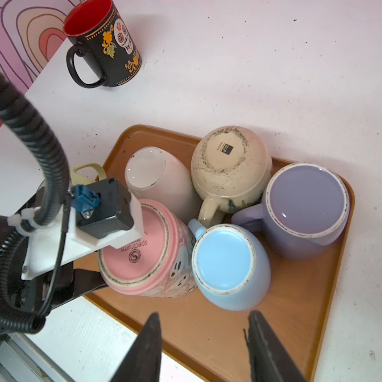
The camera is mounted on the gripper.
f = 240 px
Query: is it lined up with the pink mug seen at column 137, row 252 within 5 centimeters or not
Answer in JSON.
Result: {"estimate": false}
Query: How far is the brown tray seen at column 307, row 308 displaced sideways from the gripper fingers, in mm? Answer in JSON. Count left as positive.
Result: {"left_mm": -118}
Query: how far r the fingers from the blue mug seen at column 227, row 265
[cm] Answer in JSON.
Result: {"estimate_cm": 12.0}
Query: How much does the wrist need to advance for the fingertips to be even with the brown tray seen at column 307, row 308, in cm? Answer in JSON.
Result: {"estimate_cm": 12.3}
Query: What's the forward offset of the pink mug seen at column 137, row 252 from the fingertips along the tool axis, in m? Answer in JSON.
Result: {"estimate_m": 0.111}
